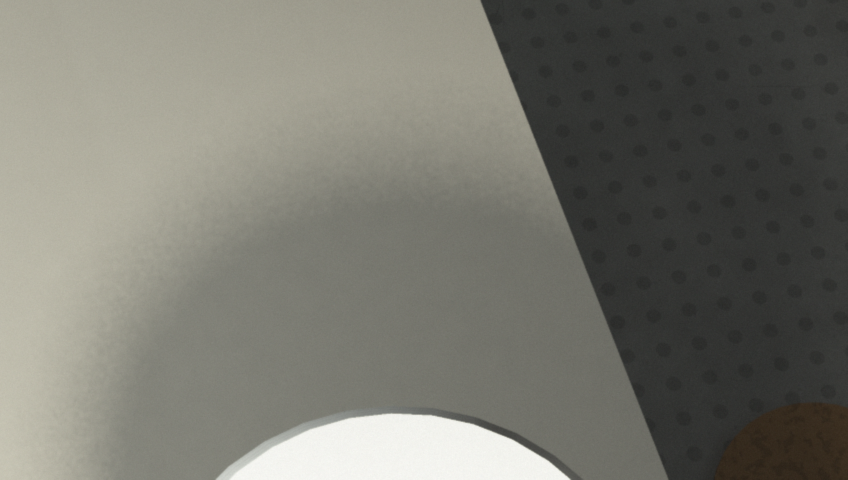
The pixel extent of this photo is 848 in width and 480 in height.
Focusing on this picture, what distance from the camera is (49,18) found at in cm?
41.1

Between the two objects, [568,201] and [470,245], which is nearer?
[470,245]

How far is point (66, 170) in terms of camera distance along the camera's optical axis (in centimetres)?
39.5

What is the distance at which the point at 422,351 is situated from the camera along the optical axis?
15.01 inches

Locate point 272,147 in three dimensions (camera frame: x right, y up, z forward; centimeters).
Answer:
(-3.2, 1.9, 40.0)

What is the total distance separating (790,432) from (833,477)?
0.086 feet

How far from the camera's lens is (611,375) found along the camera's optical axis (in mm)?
381

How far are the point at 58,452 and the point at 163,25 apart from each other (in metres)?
0.099

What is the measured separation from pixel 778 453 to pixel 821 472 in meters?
0.020

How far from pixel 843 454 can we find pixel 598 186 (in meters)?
0.164

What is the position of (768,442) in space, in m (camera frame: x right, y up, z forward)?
(0.148, -0.087, 0.827)

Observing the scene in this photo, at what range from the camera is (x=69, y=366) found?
0.375 m

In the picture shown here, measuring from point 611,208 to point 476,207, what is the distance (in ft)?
1.603

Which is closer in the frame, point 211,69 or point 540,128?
point 211,69

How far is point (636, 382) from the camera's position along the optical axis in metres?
0.841

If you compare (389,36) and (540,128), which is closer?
(389,36)

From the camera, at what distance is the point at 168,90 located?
405mm

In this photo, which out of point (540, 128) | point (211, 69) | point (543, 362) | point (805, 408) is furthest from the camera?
point (540, 128)

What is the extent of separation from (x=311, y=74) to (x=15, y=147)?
6.4 centimetres

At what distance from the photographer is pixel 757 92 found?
2.997ft

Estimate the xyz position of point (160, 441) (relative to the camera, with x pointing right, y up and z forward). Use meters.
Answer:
(-0.051, -0.039, 0.369)

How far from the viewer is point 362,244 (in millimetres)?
391

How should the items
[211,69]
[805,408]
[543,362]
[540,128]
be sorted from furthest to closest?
[540,128]
[805,408]
[211,69]
[543,362]
